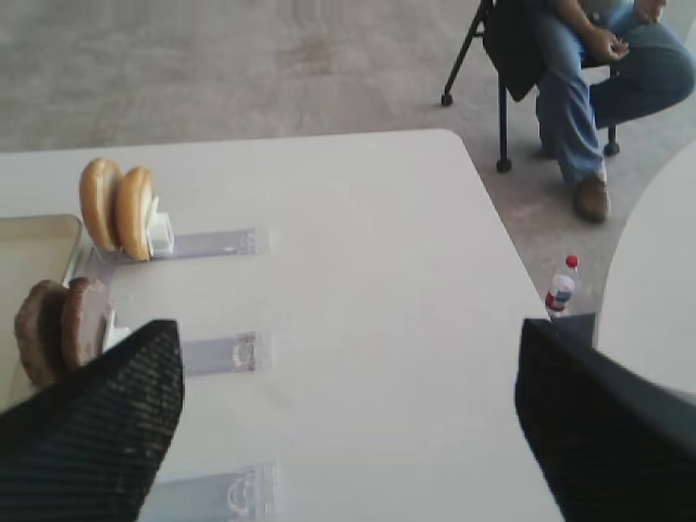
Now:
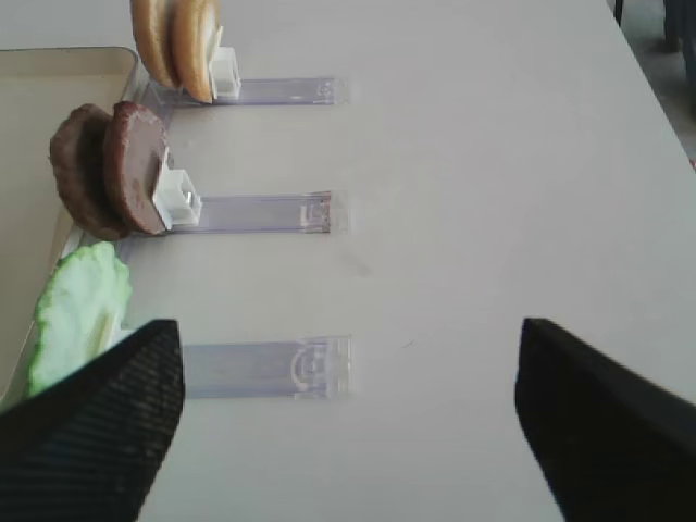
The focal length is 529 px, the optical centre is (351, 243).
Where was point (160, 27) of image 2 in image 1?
[105, 207]
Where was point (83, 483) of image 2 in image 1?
on the gripper
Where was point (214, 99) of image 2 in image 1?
[151, 256]
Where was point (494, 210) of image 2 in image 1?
[389, 338]
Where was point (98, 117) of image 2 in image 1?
[55, 292]
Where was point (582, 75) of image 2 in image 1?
[452, 219]
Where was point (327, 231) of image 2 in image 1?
[253, 368]
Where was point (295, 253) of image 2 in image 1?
[226, 391]
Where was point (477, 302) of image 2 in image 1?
[379, 420]
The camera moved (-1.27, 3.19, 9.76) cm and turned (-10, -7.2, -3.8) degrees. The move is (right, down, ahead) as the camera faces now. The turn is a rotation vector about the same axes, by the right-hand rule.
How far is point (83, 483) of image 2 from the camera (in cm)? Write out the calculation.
Match in image 1: it moves with the camera, so can't triangulate
Depth ≈ 8.0 cm
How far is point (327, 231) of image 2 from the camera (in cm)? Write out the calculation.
Match in image 1: (253, 368)
Lens distortion: small
With the camera's turn undone = (253, 368) rotated by (10, 7.2, 3.8) degrees = (317, 268)
Disparity in y = 268 - 231 = 37 px
Pixels from centre = 268 - 243 = 25 px
Depth = (focal length · move down - pixels from centre · move ahead) / disparity = (529 · 3.19 - 25 · 9.76) / 37 = (1687.51 - 244) / 37 = 1443.51 / 37 = 39.0 cm
